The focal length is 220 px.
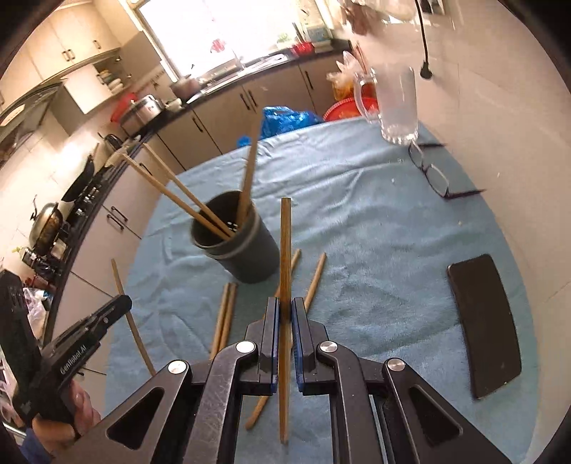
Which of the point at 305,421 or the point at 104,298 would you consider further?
the point at 104,298

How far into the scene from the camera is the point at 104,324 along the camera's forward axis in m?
0.140

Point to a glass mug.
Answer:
[396, 107]

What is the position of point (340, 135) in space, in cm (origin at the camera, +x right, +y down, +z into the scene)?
(12.7, -23.8, 41.5)

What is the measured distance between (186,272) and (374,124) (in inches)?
19.49

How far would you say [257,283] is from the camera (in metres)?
0.290

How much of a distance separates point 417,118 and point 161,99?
2.048 metres

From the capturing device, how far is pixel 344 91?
869 mm

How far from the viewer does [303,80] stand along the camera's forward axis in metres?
1.030

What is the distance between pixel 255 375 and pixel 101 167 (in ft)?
6.229

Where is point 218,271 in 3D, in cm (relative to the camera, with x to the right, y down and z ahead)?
(-9.7, 3.8, 32.4)

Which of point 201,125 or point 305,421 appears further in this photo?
point 201,125

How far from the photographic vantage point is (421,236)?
240 mm

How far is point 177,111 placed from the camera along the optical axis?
116.4cm

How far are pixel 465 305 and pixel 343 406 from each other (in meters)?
0.218

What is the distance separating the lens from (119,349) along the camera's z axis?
302 mm

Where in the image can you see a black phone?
[485, 321]

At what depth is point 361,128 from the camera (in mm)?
409
